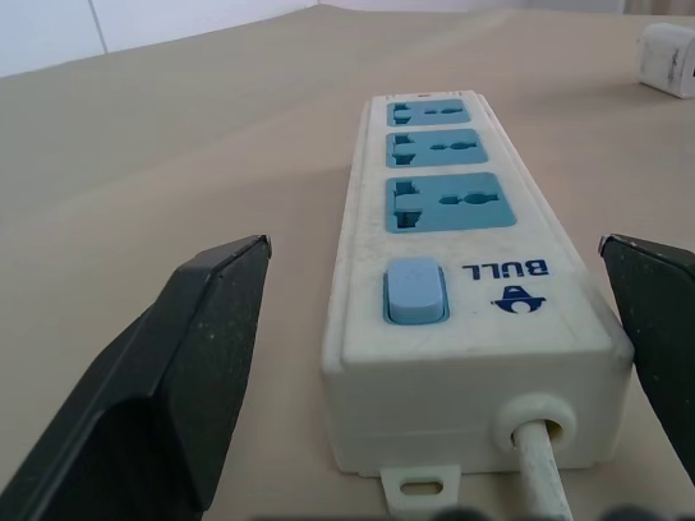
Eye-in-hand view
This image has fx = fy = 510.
> where is the pale blue switch relative to the camera? answer as x, y, z in cm, using x right, y down, z forward.
0.5, 1.5, 9.6
> Write the position of the white charger relative to the camera as x, y, z, in cm, using the axes x right, y down, z forward.
17.2, -9.7, 29.7
> Using the camera axes x right, y down, z forward, what are the x, y, z coordinates of the power strip in cm?
1.5, 2.0, 9.1
